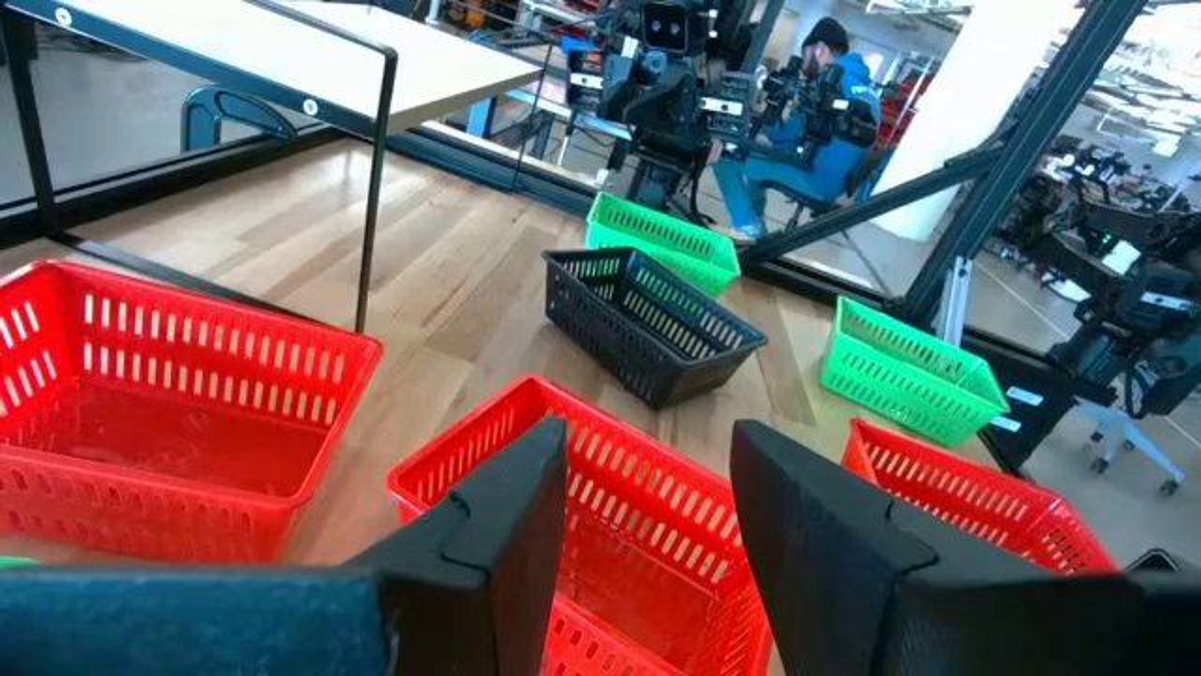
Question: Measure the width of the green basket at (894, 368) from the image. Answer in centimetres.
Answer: 15.3

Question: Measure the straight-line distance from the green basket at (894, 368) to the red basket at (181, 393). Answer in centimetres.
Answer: 51.9

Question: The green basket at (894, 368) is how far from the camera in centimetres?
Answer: 53.2

